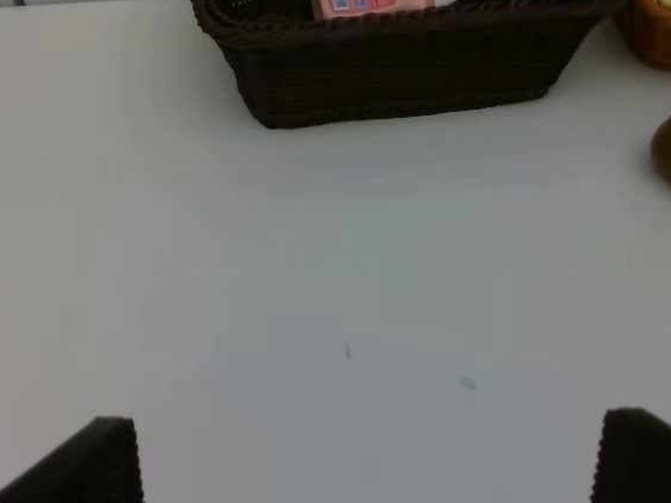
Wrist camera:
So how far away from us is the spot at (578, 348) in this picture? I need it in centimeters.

Around 43.1 cm.

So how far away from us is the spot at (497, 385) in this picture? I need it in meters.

Approximately 0.413 m.

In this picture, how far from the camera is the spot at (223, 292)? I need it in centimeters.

Approximately 45.2 cm.

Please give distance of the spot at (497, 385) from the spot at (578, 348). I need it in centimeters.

Around 5.9 cm, point to point.

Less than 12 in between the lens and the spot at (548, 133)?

No

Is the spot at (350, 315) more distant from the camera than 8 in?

Yes

